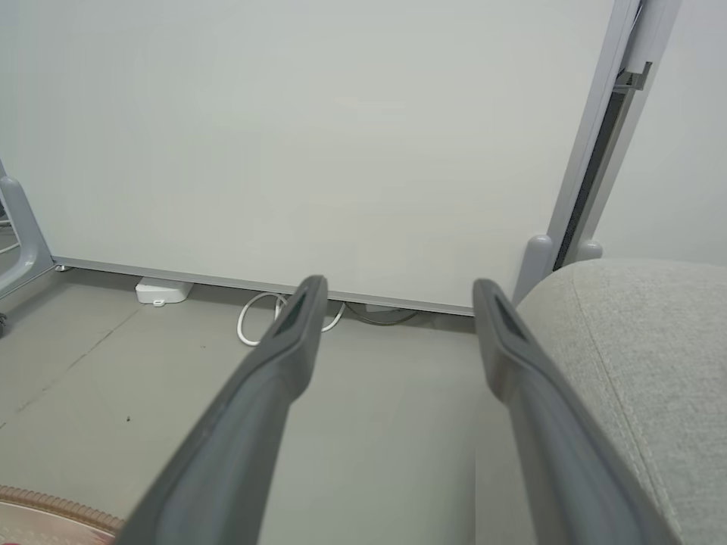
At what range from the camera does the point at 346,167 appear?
58.7 centimetres

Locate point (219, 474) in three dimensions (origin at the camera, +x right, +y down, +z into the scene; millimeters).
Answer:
(-23, 32, 60)

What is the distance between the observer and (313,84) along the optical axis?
532mm

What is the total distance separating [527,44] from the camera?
45.2 centimetres

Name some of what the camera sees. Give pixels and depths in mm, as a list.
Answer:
- seat (679,363): 193 mm
- white panel (261,136): 587 mm

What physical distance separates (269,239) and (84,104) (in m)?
0.352

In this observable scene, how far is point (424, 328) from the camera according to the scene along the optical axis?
0.754 meters

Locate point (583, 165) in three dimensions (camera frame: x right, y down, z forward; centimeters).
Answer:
(32.4, -15.9, 51.7)

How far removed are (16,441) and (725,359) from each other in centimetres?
80.1

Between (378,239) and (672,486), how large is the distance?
53.4 centimetres

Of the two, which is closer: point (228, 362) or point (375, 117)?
point (375, 117)

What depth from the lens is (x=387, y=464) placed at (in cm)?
51.9

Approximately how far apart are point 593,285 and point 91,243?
872 mm

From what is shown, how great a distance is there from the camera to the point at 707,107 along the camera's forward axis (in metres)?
0.439

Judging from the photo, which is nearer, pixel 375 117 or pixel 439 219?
pixel 375 117

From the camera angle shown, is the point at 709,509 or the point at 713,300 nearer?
the point at 709,509

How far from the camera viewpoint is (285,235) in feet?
2.216

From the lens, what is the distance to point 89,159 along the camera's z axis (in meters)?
0.668
